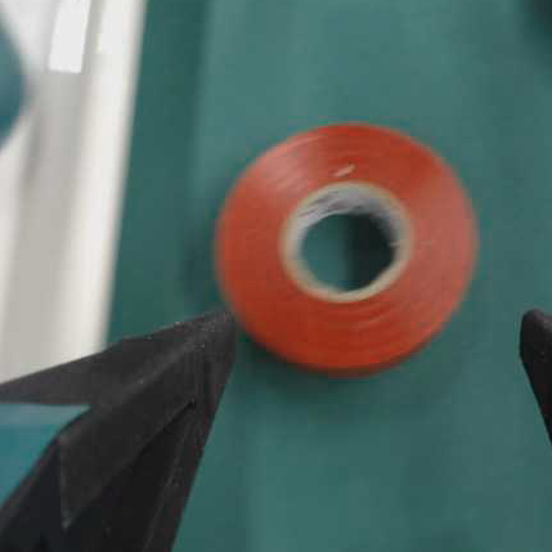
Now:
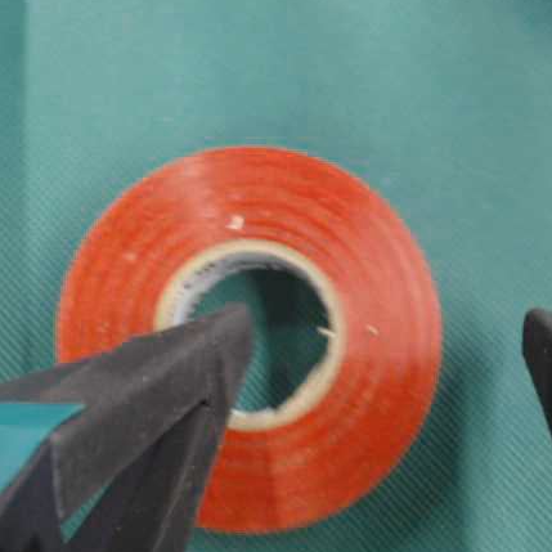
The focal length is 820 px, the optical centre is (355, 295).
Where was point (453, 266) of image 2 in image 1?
[482, 221]
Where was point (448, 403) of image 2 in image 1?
[473, 313]
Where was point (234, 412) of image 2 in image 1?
[329, 292]
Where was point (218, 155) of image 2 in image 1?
[331, 123]
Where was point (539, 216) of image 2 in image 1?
[545, 193]
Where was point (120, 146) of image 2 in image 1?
[255, 121]
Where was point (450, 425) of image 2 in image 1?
[474, 328]
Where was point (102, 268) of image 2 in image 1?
[247, 189]
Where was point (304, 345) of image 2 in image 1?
[374, 265]
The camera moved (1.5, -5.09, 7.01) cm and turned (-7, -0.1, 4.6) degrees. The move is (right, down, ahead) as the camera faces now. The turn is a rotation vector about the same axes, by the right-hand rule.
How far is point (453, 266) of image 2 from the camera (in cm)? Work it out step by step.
Match in image 1: (482, 221)
Lens distortion: small
With the camera's turn undone = (482, 221) rotated by (7, 0.1, -4.6) degrees = (475, 108)
Parallax in y = 108 - 266 = -158 px
Pixels from centre = 108 - 295 = -187 px
Depth = (focal length · move down - pixels from centre · move ahead) / parallax = (820 · (-5.09) - (-187) · 7.01) / (-158) = (-4173.8 - (-1310.87)) / (-158) = -2862.93 / (-158) = 18.1 cm
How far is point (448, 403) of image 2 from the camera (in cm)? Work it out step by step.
Match in image 1: (473, 313)
Lens distortion: small
With the camera's turn undone = (473, 313) rotated by (7, 0.1, -4.6) degrees = (472, 203)
Parallax in y = 203 - 403 = -200 px
Pixels from centre = 203 - 295 = -92 px
Depth = (focal length · move down - pixels from centre · move ahead) / parallax = (820 · (-5.09) - (-92) · 7.01) / (-200) = (-4173.8 - (-644.92)) / (-200) = -3528.88 / (-200) = 17.6 cm
